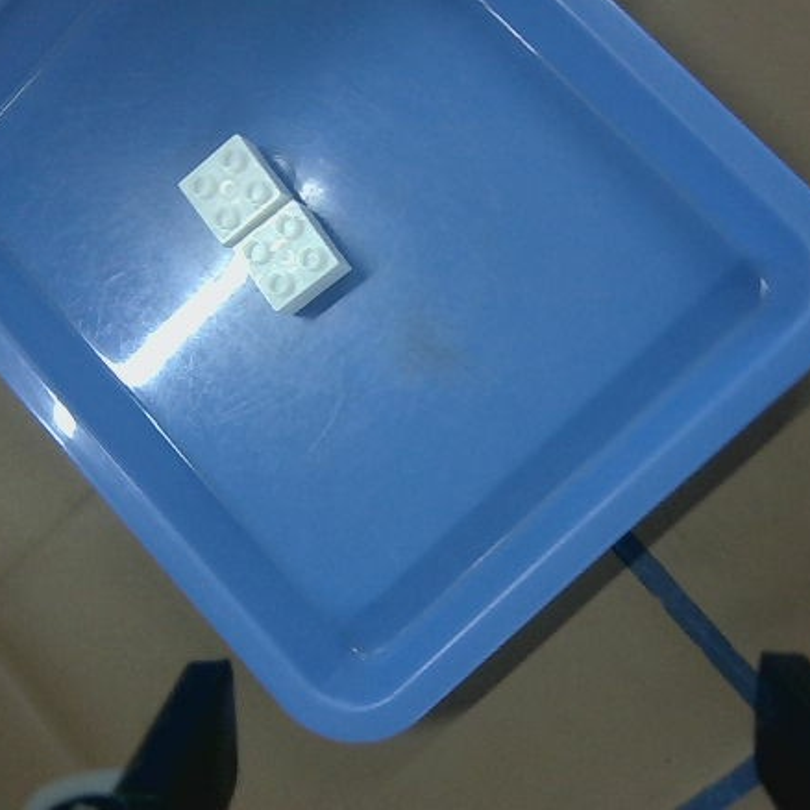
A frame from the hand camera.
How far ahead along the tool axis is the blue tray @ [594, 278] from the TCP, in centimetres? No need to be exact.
Roughly 18 cm ahead of the tips.

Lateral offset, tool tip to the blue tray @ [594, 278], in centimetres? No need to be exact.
That's 5 cm right.

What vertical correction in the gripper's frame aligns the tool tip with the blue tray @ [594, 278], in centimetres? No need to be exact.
Move the gripper 8 cm up.

